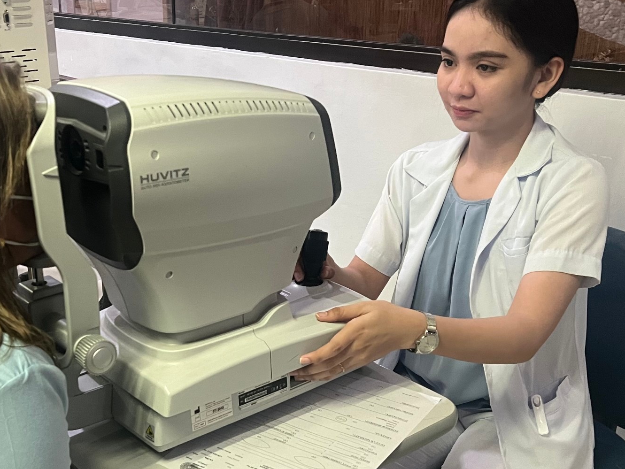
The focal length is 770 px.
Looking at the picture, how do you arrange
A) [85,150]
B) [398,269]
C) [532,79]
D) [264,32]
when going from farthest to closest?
[264,32]
[398,269]
[532,79]
[85,150]

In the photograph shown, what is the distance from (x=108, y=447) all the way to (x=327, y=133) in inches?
19.3

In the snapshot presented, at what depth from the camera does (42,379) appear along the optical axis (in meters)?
0.73

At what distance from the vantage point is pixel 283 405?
104 centimetres

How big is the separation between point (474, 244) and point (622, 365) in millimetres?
388

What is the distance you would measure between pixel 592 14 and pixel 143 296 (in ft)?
4.41

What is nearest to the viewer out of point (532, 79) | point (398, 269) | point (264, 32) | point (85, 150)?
point (85, 150)

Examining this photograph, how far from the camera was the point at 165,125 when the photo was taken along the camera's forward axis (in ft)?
2.71

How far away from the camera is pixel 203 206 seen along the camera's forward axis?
87cm

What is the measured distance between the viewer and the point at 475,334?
112 cm

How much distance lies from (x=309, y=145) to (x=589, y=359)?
0.85 metres

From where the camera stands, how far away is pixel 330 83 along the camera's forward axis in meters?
2.09

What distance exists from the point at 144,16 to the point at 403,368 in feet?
6.59

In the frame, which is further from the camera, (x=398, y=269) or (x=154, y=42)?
(x=154, y=42)

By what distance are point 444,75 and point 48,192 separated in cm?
74

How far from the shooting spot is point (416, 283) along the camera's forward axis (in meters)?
1.43

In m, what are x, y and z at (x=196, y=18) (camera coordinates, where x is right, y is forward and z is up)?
(-0.41, 2.71, 0.76)

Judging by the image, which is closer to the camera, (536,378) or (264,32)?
(536,378)

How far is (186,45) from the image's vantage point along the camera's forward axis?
253 cm

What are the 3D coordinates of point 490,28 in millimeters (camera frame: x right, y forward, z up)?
(268, 1228, 313)

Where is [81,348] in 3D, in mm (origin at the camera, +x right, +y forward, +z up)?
(-267, 865, -131)

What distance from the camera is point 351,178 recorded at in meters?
2.12

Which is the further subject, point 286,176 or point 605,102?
point 605,102
